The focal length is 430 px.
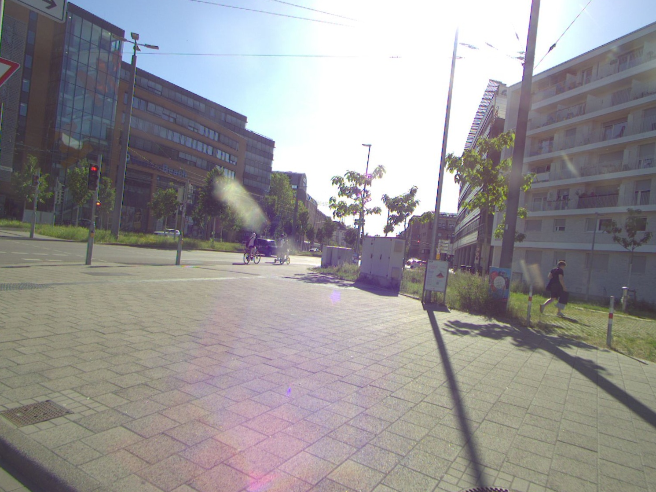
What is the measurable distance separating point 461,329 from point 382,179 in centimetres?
1715

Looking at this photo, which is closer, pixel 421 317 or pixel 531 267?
pixel 421 317

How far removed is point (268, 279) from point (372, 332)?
862cm

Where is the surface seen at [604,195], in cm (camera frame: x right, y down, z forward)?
(2367, -417, 3670)

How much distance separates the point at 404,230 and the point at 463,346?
1029 inches

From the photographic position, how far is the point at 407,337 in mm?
7212

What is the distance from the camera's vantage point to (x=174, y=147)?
80824mm

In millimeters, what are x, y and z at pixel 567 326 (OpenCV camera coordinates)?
(6142, 1983, 10966)

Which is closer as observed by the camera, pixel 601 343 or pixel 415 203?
pixel 601 343

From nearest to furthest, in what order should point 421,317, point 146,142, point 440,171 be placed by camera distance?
1. point 421,317
2. point 440,171
3. point 146,142

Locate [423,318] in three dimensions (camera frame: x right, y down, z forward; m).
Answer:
(2.15, 1.56, 9.62)

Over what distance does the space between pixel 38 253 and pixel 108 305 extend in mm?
11556

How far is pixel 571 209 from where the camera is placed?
3947cm

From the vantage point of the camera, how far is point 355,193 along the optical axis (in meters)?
22.7

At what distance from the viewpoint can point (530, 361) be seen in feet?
20.8

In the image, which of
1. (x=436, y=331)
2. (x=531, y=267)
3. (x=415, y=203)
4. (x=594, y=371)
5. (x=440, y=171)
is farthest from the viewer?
(x=531, y=267)

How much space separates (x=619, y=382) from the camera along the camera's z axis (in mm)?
5586

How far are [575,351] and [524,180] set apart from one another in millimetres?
7673

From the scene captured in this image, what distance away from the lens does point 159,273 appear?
45.1 feet

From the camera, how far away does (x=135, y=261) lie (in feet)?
61.3

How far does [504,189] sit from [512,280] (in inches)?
158

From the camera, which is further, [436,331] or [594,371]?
[436,331]

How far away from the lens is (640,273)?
3356 centimetres
